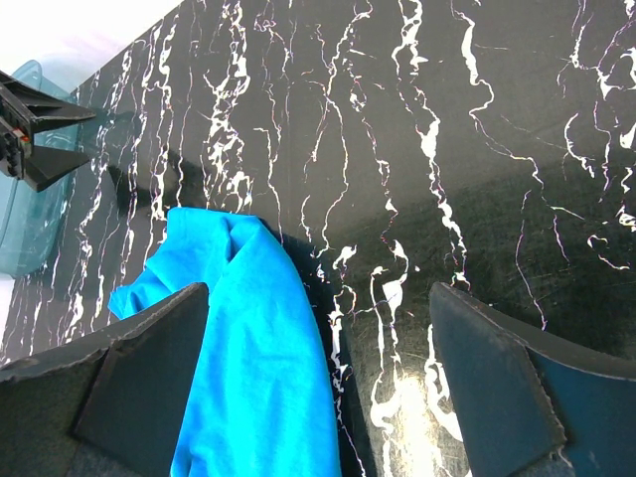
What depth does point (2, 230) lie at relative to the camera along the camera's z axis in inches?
20.43

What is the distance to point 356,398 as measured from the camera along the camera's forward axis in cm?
25.8

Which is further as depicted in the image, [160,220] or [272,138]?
[160,220]

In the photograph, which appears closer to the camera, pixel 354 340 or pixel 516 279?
pixel 516 279

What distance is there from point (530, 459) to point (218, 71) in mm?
466

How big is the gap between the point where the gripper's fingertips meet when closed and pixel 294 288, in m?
0.13

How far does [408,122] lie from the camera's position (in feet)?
0.93

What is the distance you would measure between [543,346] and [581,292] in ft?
0.47

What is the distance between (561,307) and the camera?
204 mm

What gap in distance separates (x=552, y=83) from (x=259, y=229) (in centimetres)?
21.4

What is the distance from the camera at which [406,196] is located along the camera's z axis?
271mm

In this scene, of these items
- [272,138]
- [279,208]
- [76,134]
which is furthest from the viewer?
[76,134]

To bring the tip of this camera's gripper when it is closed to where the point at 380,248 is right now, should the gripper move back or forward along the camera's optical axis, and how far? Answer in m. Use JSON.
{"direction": "forward", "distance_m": 0.124}

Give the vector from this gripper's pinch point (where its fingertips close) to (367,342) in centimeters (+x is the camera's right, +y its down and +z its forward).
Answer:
(3.2, 4.8, 11.4)

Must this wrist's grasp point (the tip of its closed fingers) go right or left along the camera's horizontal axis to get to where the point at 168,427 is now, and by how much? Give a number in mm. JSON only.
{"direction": "left", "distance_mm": 43}

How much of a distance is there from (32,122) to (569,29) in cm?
50.1

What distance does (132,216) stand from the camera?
0.48 m

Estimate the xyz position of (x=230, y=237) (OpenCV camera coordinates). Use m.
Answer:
(-0.079, -0.005, 0.336)

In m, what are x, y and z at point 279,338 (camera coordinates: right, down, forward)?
(-0.029, 0.064, 0.263)

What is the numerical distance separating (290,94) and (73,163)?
36.1 cm

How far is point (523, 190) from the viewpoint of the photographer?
0.749 feet

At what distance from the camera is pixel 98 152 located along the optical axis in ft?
1.89

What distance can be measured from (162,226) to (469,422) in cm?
39.6

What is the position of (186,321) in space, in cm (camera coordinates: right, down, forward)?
(-4.4, 2.6, 12.6)

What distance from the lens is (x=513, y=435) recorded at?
8.7 centimetres

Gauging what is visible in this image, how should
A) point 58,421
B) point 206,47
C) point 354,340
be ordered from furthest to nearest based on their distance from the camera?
1. point 206,47
2. point 354,340
3. point 58,421

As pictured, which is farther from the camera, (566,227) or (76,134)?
(76,134)
